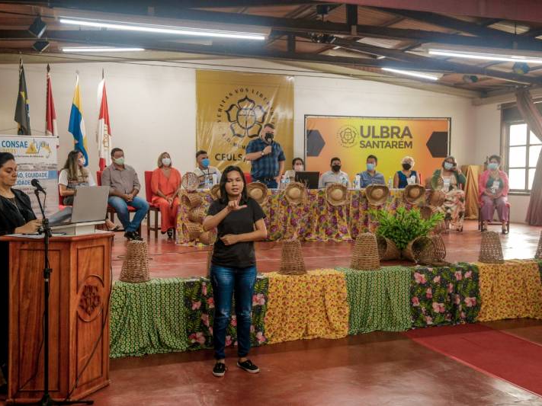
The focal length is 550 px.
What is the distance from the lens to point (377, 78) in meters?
12.2

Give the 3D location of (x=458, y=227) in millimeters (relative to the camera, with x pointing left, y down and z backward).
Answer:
(-3100, 403, -9063)

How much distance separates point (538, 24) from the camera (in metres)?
8.56

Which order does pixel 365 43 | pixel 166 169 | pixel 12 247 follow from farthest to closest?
pixel 365 43 > pixel 166 169 > pixel 12 247

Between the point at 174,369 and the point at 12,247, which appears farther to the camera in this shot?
the point at 174,369

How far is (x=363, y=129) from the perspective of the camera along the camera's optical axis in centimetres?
1191

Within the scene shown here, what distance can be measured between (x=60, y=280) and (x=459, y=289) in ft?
10.9

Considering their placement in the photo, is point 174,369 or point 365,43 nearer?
point 174,369

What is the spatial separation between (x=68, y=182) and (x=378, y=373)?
189 inches

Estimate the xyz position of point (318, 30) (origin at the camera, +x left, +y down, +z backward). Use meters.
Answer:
(-0.65, -2.37, -7.56)

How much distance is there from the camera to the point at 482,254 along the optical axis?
4952 millimetres

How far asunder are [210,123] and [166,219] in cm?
348

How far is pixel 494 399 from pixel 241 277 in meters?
1.62

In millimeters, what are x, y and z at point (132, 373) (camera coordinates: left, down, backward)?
(876, 1079, -3473)

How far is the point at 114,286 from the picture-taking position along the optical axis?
3.72 m

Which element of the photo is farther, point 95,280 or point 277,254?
point 277,254

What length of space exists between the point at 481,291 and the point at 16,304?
3.73 meters

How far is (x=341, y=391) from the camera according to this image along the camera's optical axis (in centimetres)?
318

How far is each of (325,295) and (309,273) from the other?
0.21m

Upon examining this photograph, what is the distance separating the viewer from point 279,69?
11320mm

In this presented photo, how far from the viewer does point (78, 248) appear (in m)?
2.87

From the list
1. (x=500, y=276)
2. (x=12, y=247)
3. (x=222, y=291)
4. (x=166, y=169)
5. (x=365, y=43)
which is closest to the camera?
(x=12, y=247)

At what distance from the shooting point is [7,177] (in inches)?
118
